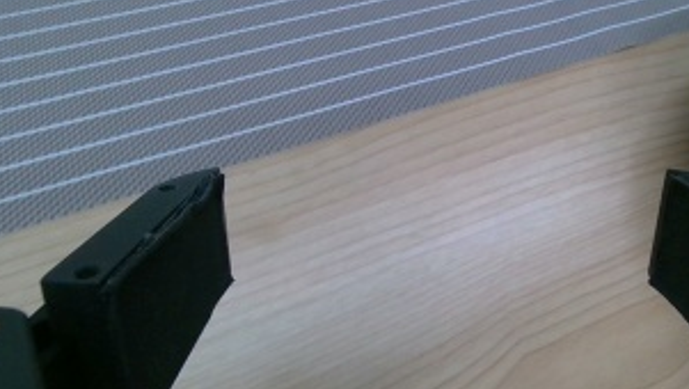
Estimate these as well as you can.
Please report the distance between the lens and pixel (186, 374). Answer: 5.8 in
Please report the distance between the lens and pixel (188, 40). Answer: 8.3 in
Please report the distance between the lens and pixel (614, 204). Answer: 6.9 in
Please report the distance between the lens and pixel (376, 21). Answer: 8.6 in
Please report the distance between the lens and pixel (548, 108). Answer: 7.7 in
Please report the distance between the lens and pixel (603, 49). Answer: 8.4 in
